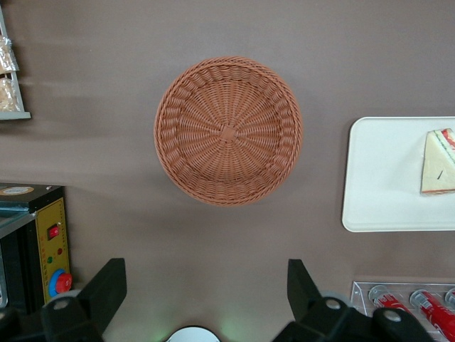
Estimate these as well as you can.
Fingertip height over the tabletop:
456 millimeters
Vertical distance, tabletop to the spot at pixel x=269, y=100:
16 millimeters
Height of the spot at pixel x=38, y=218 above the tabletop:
98 millimeters
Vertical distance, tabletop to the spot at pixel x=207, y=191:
38 millimeters
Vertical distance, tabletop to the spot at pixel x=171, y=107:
39 millimeters
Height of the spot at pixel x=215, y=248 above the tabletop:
0 millimeters
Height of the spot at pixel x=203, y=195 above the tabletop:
46 millimeters
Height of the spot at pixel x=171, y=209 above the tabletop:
0 millimeters
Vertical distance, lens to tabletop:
604 millimeters
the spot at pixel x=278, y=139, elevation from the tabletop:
17 millimeters
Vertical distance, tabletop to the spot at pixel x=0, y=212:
116 millimeters
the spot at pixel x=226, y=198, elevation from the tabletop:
44 millimeters
